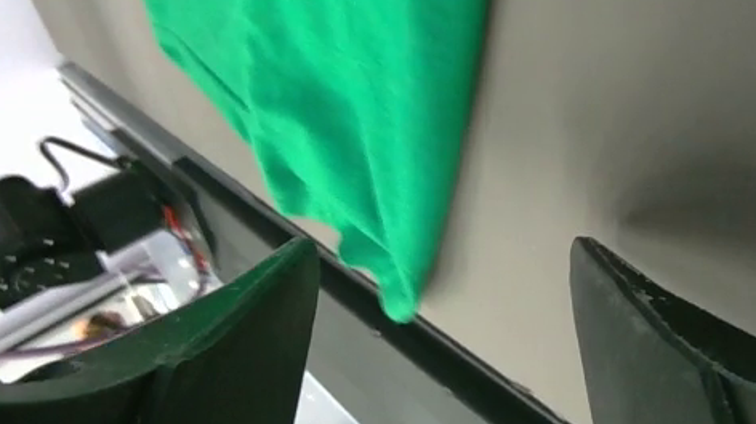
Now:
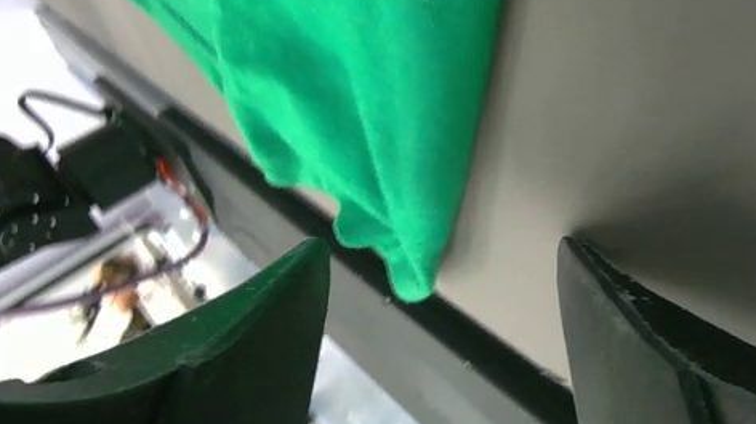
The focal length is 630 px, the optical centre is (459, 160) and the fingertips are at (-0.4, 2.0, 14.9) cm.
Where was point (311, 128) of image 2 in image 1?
[321, 162]
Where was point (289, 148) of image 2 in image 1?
[300, 182]
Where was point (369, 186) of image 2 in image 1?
[368, 211]
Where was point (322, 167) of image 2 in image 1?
[328, 196]
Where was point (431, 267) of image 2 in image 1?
[418, 283]
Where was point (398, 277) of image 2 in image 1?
[389, 299]
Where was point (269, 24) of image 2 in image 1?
[293, 73]
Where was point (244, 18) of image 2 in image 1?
[272, 67]
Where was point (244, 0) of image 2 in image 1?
[273, 52]
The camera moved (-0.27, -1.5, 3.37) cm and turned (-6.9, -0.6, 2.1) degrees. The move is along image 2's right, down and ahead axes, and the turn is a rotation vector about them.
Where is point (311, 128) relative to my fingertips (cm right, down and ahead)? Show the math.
In image 1: (321, 162)
Lens distortion: small
With the camera's turn undone = (321, 162) rotated by (6.9, 0.6, -2.1) degrees = (326, 91)
Disparity in y = 91 - 128 = -37 px
Pixels from centre = 91 - 160 = -69 px
Depth = (focal length * move down - pixels from centre * move ahead) / disparity = (630 * (-1.5) - (-69) * 3.37) / (-37) = (-945 - (-232.53)) / (-37) = -712.47 / (-37) = 19.3 cm
Right of the camera = (x - centre x) * depth / focal length = (311 - 459) * 19.3 / 630 = -4.5 cm
Down from the camera = (y - centre y) * depth / focal length = (128 - 160) * 19.3 / 630 = -1.0 cm
From the fingertips = (right, down, depth) - fingertips = (-4.5, -1.0, 19.3) - (-0.4, 2.0, 14.9) = (-4.1, -3.0, 4.4) cm
Would the fingertips close on that exact spot? no
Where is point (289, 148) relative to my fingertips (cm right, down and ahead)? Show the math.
In image 1: (300, 182)
Lens distortion: small
With the camera's turn undone = (300, 182) rotated by (6.9, 0.6, -2.1) degrees = (306, 112)
Disparity in y = 112 - 148 = -36 px
Pixels from centre = 112 - 160 = -48 px
Depth = (focal length * move down - pixels from centre * move ahead) / disparity = (630 * (-1.5) - (-48) * 3.37) / (-36) = (-945 - (-161.76)) / (-36) = -783.24 / (-36) = 21.8 cm
Right of the camera = (x - centre x) * depth / focal length = (289 - 459) * 21.8 / 630 = -5.9 cm
Down from the camera = (y - centre y) * depth / focal length = (148 - 160) * 21.8 / 630 = -0.4 cm
From the fingertips = (right, down, depth) - fingertips = (-5.9, -0.4, 21.8) - (-0.4, 2.0, 14.9) = (-5.5, -2.4, 6.9) cm
Would the fingertips close on that exact spot? no
